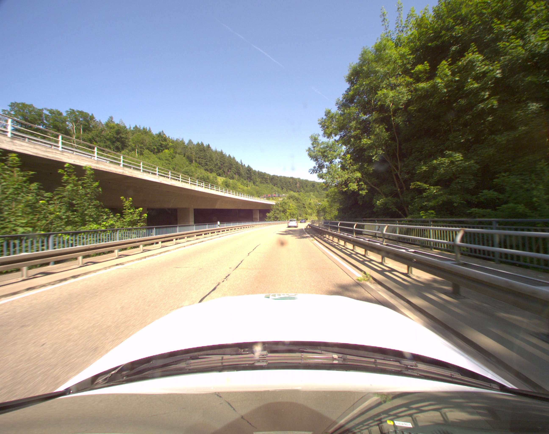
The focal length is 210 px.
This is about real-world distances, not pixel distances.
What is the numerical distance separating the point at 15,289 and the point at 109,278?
4.87 ft

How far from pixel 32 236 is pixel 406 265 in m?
11.4

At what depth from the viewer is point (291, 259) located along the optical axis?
7.65 m

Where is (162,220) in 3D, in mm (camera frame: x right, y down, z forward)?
(-42604, 1644, 75333)

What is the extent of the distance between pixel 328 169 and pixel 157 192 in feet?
82.2

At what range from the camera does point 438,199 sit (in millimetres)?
9944

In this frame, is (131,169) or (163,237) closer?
(163,237)

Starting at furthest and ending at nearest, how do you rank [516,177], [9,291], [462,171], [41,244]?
[462,171] → [516,177] → [41,244] → [9,291]

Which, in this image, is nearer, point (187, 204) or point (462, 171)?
point (462, 171)

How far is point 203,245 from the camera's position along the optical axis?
1179 centimetres

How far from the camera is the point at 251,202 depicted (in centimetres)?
7457

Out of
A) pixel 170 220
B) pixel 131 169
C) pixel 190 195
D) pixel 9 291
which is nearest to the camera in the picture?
pixel 9 291

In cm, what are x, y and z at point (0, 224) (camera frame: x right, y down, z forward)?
(-889, 28, 656)

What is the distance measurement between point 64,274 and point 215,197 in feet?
135

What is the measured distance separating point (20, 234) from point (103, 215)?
2.88m

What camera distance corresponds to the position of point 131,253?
8.60 metres

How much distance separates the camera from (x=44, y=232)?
6.72 metres

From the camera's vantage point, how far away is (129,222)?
35.6 ft

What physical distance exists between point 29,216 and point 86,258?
6.97 feet

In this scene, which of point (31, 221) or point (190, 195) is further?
point (190, 195)

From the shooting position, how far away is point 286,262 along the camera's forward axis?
713 centimetres

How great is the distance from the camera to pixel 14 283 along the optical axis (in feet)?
14.9

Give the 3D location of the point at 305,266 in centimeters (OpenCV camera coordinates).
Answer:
(87, 159, 660)
